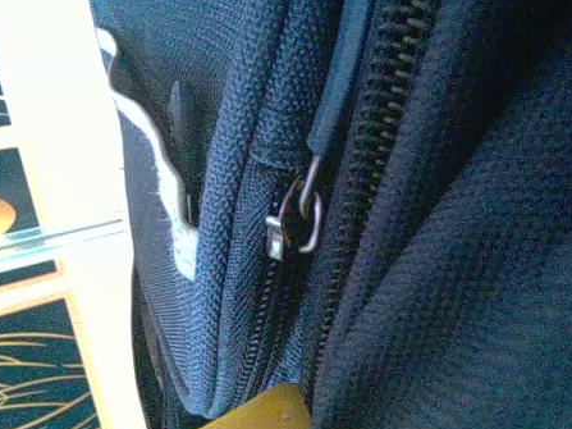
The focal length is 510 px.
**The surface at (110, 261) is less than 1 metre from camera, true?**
yes

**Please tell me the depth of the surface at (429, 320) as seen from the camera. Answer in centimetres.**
Maybe 6 centimetres.

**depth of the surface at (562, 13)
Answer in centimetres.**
Around 5 centimetres.

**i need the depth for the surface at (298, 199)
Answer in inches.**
Estimated at 3 inches.

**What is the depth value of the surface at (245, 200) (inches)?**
Close to 4 inches.

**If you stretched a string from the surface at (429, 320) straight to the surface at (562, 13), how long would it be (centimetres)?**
Around 4 centimetres, point to point.

